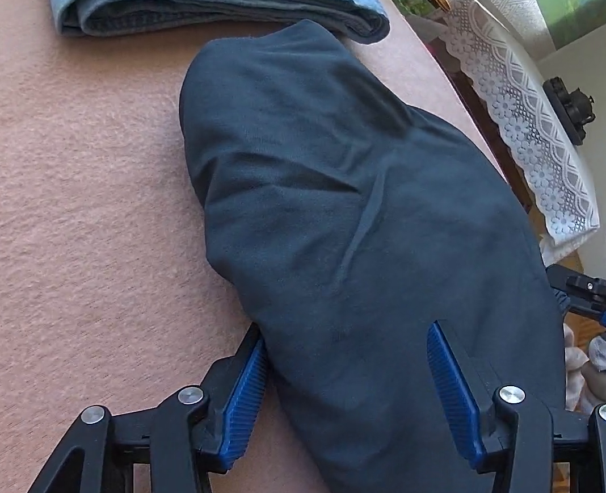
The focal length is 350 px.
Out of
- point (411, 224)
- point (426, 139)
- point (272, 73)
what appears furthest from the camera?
point (426, 139)

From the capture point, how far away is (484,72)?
70.6 centimetres

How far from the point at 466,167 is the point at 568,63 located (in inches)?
75.66

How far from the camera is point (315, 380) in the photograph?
106mm

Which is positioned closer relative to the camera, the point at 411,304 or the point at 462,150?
the point at 411,304

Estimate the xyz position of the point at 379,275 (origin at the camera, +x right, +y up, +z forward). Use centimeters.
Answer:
(3.0, -1.1, 13.2)

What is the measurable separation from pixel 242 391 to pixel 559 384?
23.7 centimetres

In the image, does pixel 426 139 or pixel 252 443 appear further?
pixel 426 139

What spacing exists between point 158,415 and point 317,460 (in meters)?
0.066

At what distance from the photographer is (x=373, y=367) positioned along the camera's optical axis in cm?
11.6

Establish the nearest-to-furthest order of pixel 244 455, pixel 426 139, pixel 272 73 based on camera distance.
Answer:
pixel 244 455 < pixel 272 73 < pixel 426 139

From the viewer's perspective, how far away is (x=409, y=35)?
1.200ft

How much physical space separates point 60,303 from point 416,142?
7.60 inches

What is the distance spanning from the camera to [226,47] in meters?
0.123

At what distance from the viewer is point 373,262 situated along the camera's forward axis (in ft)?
0.434

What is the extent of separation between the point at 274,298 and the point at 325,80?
97 millimetres

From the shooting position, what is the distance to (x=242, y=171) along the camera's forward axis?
4.31 inches

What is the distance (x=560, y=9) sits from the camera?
787mm

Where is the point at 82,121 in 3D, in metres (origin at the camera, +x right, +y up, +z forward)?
(-0.088, 0.047, 0.110)

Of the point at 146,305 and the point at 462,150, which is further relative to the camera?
the point at 462,150

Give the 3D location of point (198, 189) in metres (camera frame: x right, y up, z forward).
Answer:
(-0.038, 0.020, 0.119)

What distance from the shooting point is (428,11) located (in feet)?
1.563

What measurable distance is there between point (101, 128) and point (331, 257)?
102 mm
